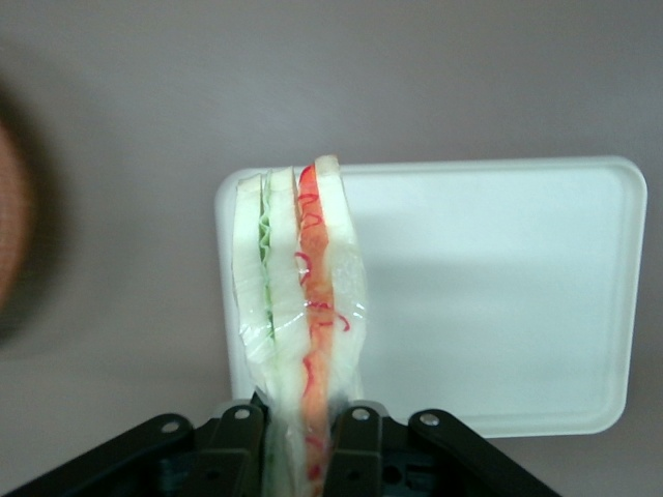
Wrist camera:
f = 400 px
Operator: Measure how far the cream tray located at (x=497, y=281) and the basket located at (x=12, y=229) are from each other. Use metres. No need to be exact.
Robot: Looks like 0.41 m.
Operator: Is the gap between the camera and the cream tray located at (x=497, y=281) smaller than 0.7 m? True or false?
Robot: True.
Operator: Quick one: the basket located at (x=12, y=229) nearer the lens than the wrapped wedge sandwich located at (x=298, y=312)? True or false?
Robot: False.
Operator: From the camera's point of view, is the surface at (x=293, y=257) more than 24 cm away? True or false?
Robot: False.
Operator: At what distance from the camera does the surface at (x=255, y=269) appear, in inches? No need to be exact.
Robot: 6 in or so.
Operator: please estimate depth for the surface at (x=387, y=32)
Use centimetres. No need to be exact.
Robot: It's roughly 34 cm from the lens.
